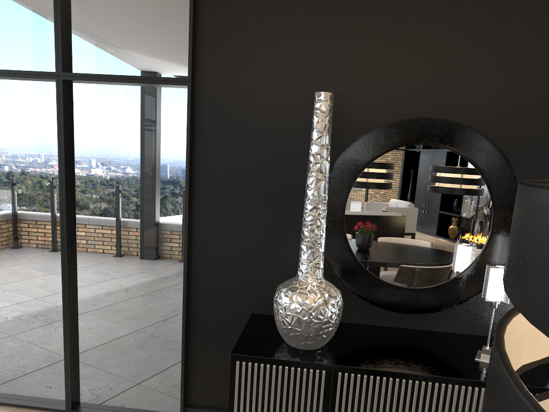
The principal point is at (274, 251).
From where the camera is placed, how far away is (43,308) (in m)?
2.92

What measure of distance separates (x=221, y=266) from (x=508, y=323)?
2.46 metres

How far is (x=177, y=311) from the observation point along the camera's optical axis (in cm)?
283

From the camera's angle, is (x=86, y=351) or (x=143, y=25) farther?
(x=86, y=351)

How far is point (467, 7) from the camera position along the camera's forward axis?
92.3 inches

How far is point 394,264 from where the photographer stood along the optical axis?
2611 mm

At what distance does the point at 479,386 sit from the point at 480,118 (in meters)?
1.33

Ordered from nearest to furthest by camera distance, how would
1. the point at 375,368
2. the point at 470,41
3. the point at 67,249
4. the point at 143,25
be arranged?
the point at 375,368 < the point at 470,41 < the point at 143,25 < the point at 67,249

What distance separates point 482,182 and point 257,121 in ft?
4.05

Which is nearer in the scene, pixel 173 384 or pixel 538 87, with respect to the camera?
pixel 538 87

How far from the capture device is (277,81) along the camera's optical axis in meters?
2.52

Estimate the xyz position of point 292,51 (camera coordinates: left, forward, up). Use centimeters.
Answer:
(-9, 248, 104)

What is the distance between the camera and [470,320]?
8.65 ft

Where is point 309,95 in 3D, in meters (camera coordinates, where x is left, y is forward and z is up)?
(-0.18, 2.51, 0.83)

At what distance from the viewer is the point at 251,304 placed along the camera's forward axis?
9.10ft

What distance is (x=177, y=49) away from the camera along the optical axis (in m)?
2.54

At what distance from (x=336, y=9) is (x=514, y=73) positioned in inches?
37.3

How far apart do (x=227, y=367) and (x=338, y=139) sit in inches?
58.4

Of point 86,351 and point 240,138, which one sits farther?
point 86,351

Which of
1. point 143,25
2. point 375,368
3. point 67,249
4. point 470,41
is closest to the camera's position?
point 375,368

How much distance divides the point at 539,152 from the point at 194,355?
7.27ft

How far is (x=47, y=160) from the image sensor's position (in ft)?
8.99

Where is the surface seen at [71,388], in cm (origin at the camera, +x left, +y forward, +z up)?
(127, 295, -85)
